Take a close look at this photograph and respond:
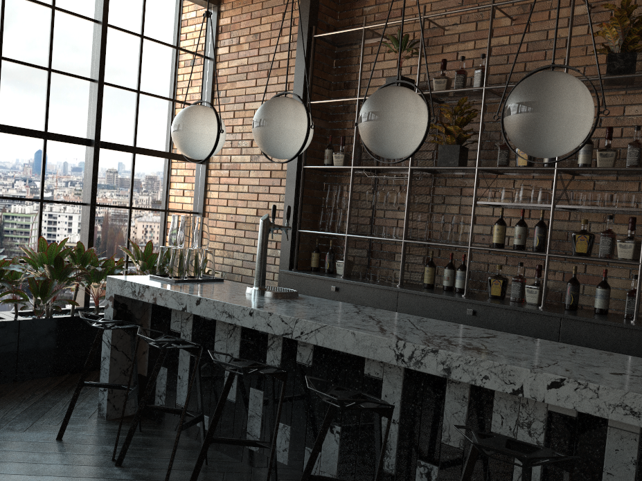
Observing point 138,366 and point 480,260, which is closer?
point 138,366

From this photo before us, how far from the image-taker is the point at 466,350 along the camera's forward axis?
7.77 feet

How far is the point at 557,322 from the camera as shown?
3.88 m

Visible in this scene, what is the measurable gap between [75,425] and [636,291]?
3.49 metres

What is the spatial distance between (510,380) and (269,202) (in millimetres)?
3838

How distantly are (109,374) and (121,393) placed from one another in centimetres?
17

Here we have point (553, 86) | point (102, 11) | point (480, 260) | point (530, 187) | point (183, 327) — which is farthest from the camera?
point (102, 11)

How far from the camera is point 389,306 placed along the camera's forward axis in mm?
4706

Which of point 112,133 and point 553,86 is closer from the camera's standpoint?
point 553,86

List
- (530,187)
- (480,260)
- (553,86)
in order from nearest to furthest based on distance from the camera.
(553,86)
(530,187)
(480,260)

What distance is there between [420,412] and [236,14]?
186 inches

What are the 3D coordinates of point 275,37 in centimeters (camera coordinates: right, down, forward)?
(-42, -188, 572)

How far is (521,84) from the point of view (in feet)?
7.89

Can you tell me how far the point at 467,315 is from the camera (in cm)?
428

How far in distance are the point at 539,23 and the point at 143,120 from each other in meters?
3.52

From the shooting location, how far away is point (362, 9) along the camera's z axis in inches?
220

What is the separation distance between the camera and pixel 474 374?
224cm

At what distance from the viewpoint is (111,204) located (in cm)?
558

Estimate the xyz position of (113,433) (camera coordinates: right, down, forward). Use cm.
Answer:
(-123, 114, 362)

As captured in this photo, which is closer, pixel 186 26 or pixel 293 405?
pixel 293 405

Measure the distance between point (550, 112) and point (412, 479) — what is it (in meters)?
1.61

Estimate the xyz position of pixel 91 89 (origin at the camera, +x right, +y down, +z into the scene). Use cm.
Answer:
(-199, -131, 535)

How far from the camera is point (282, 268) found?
18.2ft
